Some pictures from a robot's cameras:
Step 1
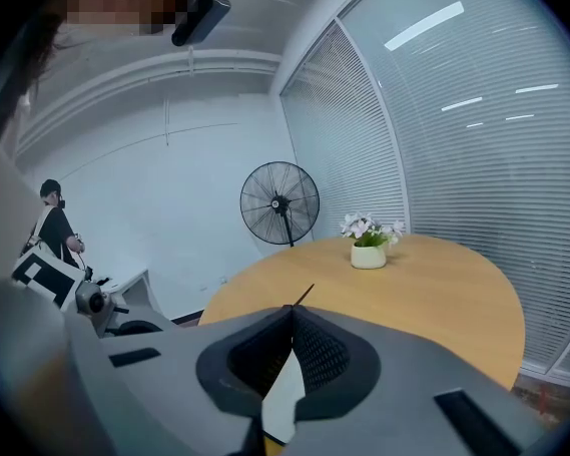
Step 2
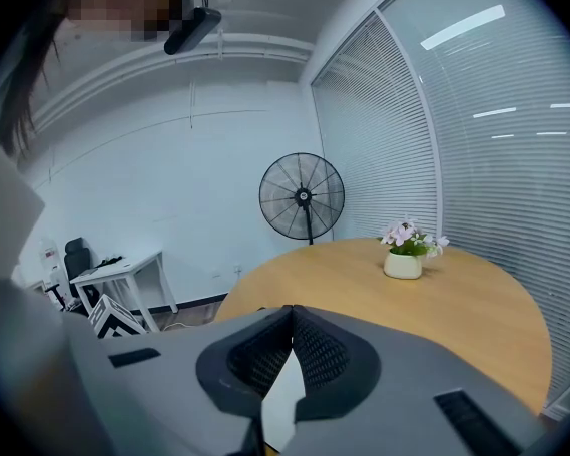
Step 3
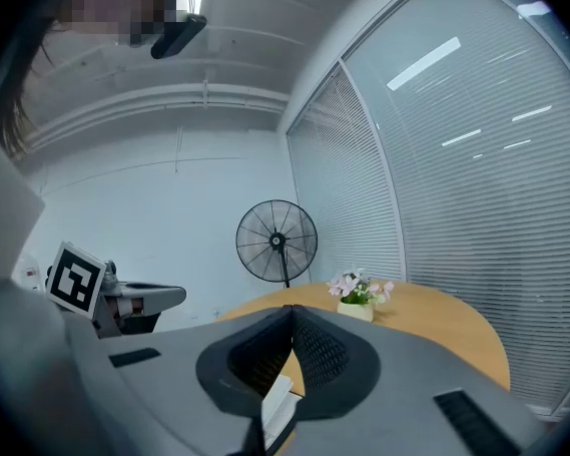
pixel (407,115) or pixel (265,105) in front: pixel (407,115)
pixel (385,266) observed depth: 83 cm
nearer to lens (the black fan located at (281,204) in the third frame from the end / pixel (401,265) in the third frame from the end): pixel (401,265) in the third frame from the end
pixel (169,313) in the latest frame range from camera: 134 cm
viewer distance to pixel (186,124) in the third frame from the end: 141 cm
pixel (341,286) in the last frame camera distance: 46 cm
